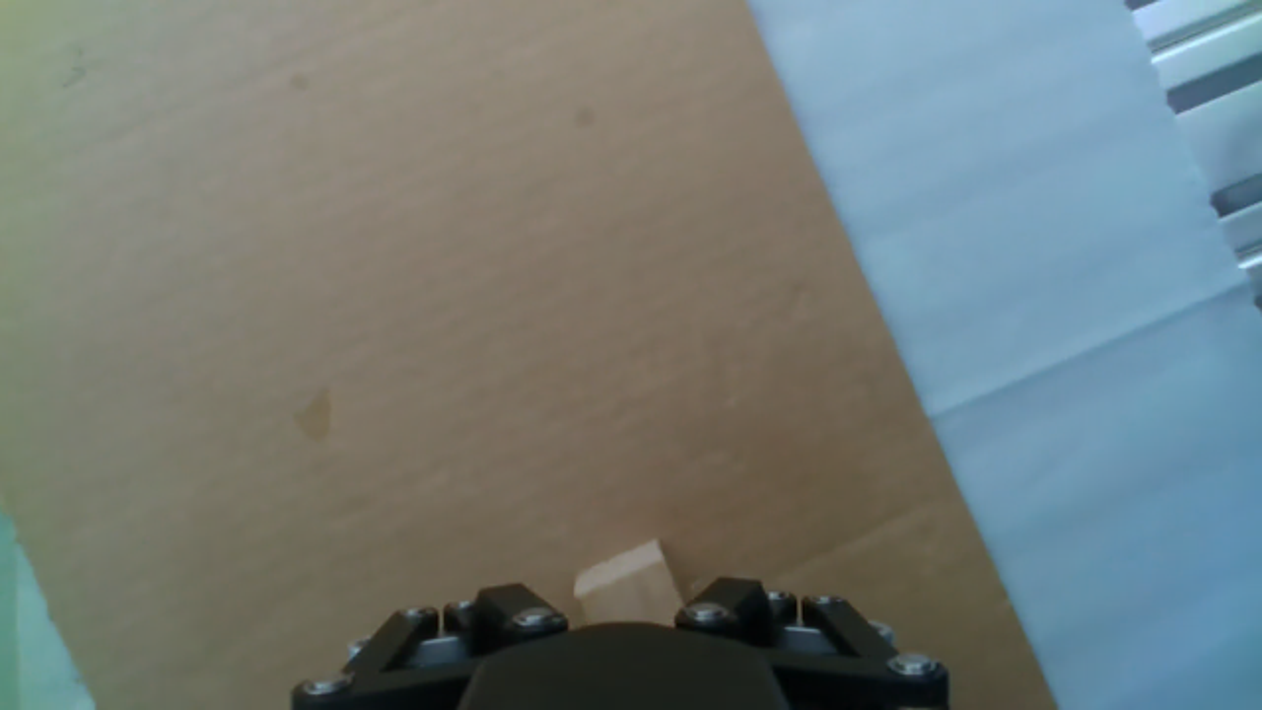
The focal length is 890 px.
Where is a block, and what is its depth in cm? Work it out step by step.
Position in the image: (624, 578)
Opposite edges: (583, 613), (672, 577)
Size in pixels = sqrt((672 - 583)**2 + (613 - 577)**2) = 96 px
Physical size ~ 2.9 cm
Depth = focal length * physical size / size in pixels = 890 * 2.9 / 96 = 26.9 cm
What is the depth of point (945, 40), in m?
0.31
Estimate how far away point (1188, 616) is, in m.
0.31
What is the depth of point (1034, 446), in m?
0.31
